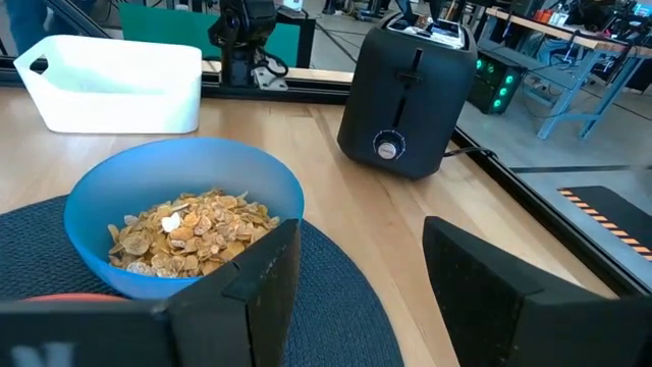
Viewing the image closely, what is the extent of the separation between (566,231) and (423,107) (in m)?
0.23

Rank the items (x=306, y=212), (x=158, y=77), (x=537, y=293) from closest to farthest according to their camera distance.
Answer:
(x=537, y=293), (x=306, y=212), (x=158, y=77)

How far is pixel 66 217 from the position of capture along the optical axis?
223 mm

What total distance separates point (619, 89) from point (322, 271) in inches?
157.91

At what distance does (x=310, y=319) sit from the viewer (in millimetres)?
267

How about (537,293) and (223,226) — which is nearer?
(537,293)

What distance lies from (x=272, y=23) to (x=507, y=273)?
1.815 ft

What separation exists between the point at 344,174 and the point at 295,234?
1.174ft

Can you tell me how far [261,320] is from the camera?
6.7cm

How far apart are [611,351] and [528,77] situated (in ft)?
13.15

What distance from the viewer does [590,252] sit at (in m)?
0.38

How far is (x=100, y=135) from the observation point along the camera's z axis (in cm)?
43.3

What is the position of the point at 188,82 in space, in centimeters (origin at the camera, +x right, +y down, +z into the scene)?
(-17.9, -13.4, 43.8)

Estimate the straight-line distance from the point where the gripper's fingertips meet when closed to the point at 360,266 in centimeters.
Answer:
22.5

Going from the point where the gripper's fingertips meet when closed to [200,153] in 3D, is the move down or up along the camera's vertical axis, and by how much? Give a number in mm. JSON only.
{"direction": "up", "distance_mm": 48}

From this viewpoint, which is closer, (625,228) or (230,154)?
(230,154)

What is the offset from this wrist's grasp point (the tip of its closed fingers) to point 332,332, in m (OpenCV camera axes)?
(-0.004, 0.100, 0.152)

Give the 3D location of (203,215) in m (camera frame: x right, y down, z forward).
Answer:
(-0.096, 0.026, 0.262)

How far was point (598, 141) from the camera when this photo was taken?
127.55 inches

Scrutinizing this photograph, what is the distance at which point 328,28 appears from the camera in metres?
5.05

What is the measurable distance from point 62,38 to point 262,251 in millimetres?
557

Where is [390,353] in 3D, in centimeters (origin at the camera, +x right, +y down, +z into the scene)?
(5.1, 13.1, 25.5)

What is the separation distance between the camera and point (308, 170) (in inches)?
17.45

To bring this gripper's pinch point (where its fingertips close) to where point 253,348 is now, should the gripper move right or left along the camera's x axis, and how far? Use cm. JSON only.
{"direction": "left", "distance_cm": 2.4}

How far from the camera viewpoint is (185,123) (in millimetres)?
458

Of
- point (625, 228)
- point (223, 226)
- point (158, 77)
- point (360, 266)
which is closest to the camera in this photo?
point (223, 226)

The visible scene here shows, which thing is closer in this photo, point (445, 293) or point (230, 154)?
point (445, 293)
